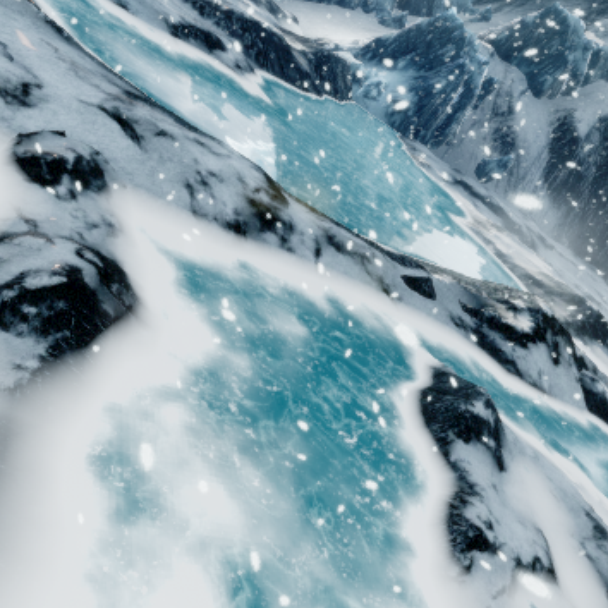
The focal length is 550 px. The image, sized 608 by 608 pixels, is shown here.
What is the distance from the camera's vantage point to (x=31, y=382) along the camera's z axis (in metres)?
3.30

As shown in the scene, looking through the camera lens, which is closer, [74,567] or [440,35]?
[74,567]

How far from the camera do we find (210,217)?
6.59 metres

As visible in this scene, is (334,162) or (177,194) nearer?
(177,194)

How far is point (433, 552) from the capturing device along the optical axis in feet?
15.8

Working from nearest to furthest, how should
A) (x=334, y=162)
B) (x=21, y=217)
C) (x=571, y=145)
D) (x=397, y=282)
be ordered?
(x=21, y=217) < (x=397, y=282) < (x=334, y=162) < (x=571, y=145)

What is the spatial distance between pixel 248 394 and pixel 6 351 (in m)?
2.29

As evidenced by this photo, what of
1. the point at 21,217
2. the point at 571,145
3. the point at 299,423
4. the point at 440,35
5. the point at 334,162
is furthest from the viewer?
the point at 571,145

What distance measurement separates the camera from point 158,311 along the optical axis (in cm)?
482

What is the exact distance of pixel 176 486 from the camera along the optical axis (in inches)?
149

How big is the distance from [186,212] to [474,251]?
1290cm

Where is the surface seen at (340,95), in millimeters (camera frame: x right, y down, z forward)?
(1467, -8843, 23440)

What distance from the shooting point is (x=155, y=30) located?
12.2 metres

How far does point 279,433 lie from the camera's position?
4.98 meters

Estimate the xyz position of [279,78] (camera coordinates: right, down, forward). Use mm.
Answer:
(-866, -7261, 17642)

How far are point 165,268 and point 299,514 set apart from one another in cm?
269

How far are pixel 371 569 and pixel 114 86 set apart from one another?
636cm

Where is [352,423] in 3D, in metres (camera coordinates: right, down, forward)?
(0.50, 1.27, 5.93)

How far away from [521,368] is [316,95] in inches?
544

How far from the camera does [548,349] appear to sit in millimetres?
10764

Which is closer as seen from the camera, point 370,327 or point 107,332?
point 107,332

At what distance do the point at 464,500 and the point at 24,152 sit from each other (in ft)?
17.5

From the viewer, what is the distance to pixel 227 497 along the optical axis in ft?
13.2
